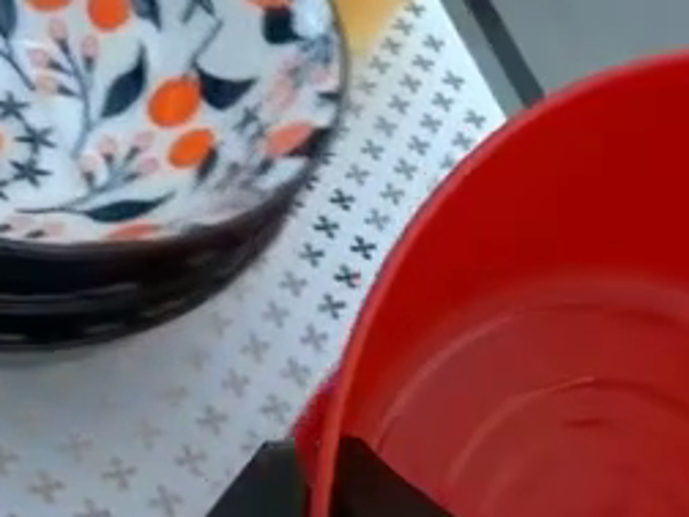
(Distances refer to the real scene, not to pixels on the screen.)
The segment joining point (12,493) and point (288,239) has a length of 98 mm.
From where the picture was taken, point (321,354) is about 218 mm away.
Point (427,414) has a depth from the camera of 144 mm.
The z-distance from the camera to point (12,493) is 170 mm.
The range from the camera to point (463,474) is 145 mm.
